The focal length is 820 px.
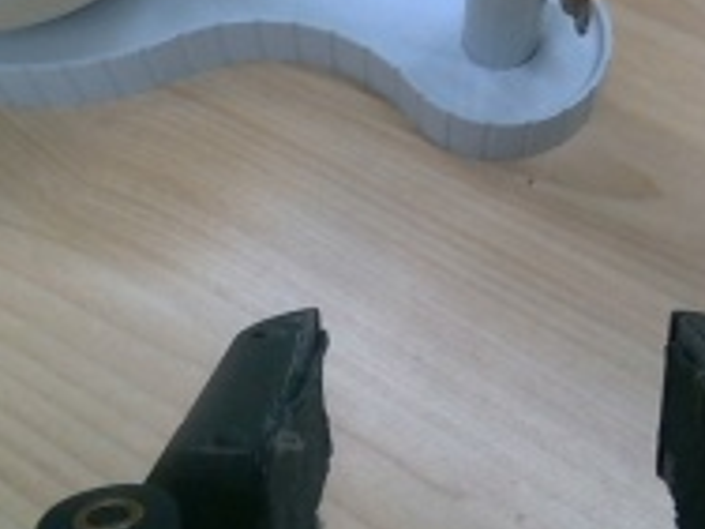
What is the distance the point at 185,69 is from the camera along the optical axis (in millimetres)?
233

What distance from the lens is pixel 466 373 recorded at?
19.4 cm

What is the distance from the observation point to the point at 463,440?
18.7 cm

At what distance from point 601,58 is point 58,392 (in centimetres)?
15.9

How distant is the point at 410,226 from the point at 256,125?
0.05m

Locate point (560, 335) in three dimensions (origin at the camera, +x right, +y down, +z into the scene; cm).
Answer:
(5.1, 1.7, 19.5)

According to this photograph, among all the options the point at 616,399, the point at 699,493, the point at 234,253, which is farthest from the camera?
the point at 234,253

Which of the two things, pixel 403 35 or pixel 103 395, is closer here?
pixel 103 395

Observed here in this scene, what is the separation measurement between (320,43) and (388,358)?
88mm

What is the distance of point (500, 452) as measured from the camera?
7.29 inches

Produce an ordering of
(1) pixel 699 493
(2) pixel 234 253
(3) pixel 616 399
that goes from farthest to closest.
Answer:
(2) pixel 234 253
(3) pixel 616 399
(1) pixel 699 493

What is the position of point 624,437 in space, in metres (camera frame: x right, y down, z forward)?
(0.064, 0.040, 0.184)

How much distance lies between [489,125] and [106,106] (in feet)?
0.34

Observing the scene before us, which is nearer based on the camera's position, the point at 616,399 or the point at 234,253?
the point at 616,399

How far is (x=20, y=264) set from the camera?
8.49 inches

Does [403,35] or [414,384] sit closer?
[414,384]

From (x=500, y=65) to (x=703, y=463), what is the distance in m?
0.15

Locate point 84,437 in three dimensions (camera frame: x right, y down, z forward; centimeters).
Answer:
(-6.2, 4.1, 19.5)

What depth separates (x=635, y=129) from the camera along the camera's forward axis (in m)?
0.22

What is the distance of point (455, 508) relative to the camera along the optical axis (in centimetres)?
18.1

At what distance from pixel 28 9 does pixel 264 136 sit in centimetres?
6.2

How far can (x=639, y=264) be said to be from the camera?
0.20m

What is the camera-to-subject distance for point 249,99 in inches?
9.09
